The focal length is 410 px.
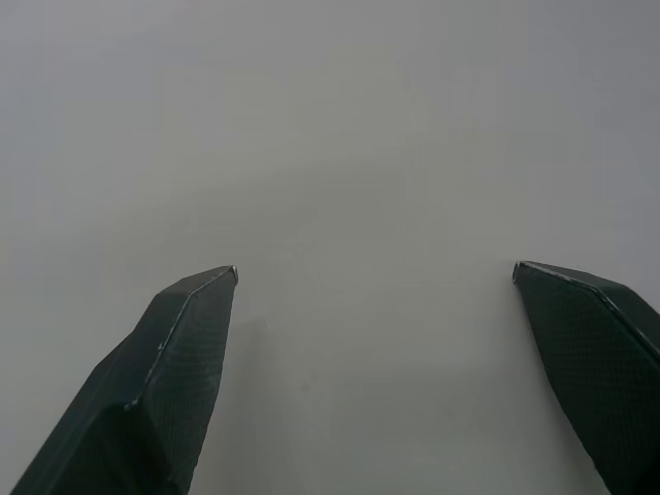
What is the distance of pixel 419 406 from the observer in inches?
3.71

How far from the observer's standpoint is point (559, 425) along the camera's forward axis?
87 millimetres

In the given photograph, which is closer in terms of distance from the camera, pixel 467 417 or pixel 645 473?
pixel 645 473

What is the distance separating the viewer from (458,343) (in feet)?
0.33

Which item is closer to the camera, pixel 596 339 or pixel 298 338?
pixel 596 339

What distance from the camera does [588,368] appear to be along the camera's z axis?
7.3cm

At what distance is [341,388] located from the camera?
0.10m

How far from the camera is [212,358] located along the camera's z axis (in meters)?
0.08

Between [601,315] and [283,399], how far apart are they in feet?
0.23

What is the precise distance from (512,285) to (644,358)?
44 mm

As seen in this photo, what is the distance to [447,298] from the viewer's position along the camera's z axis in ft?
0.34

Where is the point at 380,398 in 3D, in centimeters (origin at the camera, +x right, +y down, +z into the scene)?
(1.2, 3.6, 9.6)

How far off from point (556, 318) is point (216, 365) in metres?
0.07

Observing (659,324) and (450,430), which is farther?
(450,430)

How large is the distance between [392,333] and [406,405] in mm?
18

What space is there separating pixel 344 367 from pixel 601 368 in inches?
2.14

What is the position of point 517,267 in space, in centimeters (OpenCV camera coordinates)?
(4.7, 0.5, 10.2)

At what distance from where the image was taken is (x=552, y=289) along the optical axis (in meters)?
0.09

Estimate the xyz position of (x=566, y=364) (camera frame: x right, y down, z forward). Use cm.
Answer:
(4.7, 2.3, 7.9)

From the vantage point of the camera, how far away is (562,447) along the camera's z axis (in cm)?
8.5

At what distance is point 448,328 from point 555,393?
0.089ft
